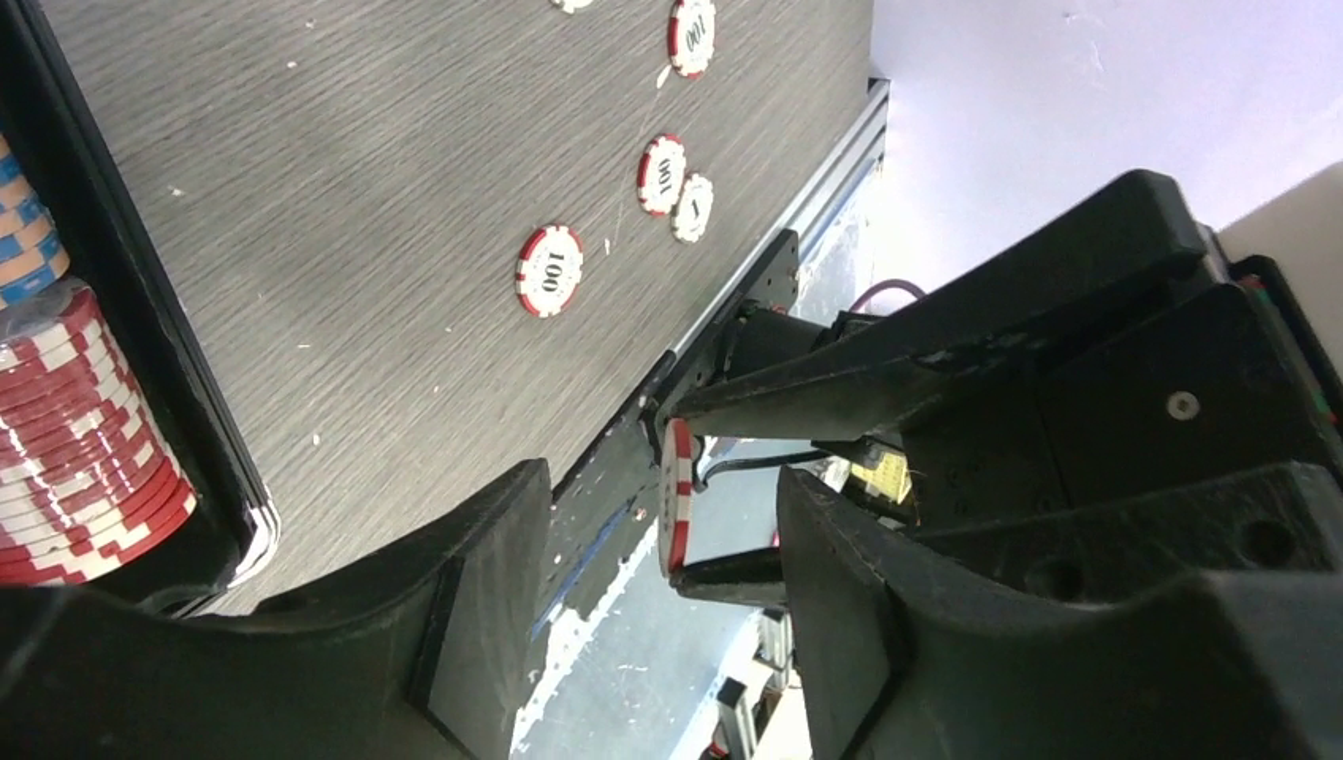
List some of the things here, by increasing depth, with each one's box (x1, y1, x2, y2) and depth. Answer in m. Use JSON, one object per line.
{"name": "black poker chip tray", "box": [0, 0, 268, 613], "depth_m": 0.117}
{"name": "white poker chip", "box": [515, 225, 583, 318], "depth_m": 0.291}
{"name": "white poker chip", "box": [637, 135, 687, 215], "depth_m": 0.343}
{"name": "white poker chip", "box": [672, 173, 714, 244], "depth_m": 0.383}

